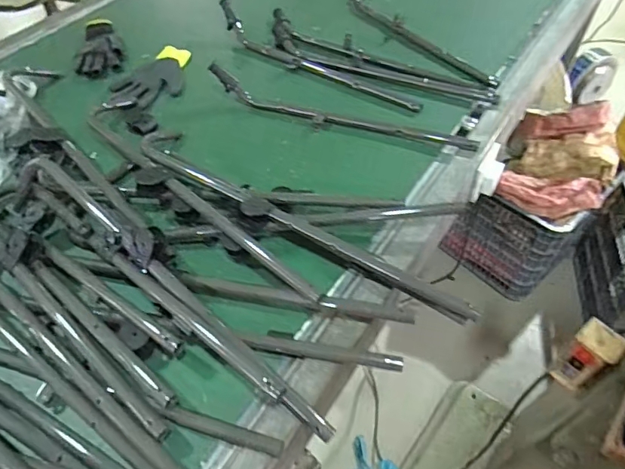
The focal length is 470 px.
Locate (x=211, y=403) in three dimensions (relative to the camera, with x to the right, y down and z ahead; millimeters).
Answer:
(-126, 211, 591)

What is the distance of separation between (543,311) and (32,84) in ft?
5.47

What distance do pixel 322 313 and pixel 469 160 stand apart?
16.25 inches

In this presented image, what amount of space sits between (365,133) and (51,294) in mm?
595

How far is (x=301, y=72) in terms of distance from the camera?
40.65 inches

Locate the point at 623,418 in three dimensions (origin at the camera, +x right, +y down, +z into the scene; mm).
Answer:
(331, 195, 502)

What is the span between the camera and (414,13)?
1.23 m

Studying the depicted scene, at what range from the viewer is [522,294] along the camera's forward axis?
1.63m

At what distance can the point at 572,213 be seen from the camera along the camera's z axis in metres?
1.38

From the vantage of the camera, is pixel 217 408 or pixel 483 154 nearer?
pixel 217 408

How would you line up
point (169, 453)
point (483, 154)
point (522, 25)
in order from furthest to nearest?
point (522, 25)
point (483, 154)
point (169, 453)

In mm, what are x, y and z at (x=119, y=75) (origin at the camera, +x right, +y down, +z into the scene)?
(-427, -351, 1047)

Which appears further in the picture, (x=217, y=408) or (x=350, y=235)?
(x=350, y=235)

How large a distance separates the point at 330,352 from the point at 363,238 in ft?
0.69

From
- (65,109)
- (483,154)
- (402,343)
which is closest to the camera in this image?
(483,154)

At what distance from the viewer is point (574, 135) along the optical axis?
1.41 m

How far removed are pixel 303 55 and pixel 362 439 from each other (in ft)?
3.44

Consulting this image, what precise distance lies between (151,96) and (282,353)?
649mm

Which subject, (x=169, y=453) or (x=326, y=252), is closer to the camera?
(x=169, y=453)

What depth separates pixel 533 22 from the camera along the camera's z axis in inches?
47.19

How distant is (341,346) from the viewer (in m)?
0.62

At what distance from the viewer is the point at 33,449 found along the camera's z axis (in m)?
0.56

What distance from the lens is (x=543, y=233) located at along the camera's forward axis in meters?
1.39
